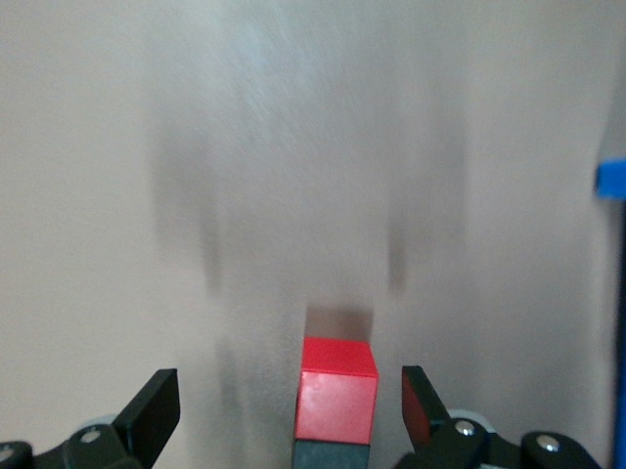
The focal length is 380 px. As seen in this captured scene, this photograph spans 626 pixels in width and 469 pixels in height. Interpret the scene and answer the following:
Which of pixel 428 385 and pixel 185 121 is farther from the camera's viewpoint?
pixel 185 121

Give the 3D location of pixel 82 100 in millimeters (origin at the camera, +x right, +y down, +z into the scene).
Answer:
(-114, -67, 184)

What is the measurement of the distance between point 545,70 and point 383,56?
0.079 m

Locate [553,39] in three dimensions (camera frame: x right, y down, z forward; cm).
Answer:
(11.5, -9.5, 18.1)

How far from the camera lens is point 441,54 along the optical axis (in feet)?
0.597

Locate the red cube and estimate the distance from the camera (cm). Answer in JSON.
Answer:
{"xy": [337, 389], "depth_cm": 15.3}

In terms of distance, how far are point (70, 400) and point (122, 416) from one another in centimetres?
12.5

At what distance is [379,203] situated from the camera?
19.2 cm

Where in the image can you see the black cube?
[332, 457]

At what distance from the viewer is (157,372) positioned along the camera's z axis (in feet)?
0.464

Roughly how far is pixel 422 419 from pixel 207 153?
149 mm

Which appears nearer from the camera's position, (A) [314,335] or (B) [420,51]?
(B) [420,51]

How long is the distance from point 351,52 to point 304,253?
10.1 centimetres

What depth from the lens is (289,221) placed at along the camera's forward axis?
0.193m

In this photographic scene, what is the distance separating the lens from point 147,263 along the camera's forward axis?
0.644 feet

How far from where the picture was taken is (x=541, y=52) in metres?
0.182

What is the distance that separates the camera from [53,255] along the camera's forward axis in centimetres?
19.6

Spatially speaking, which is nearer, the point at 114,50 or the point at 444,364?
the point at 114,50

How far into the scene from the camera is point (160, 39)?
0.180 m
